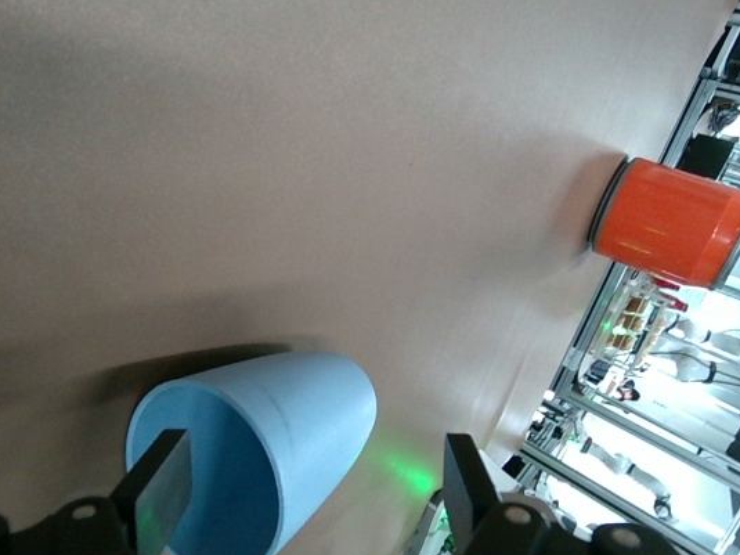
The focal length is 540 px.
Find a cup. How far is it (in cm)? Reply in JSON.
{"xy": [299, 436], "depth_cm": 19.9}
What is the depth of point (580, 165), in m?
0.664
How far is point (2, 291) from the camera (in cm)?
15.4
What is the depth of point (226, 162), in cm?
20.2
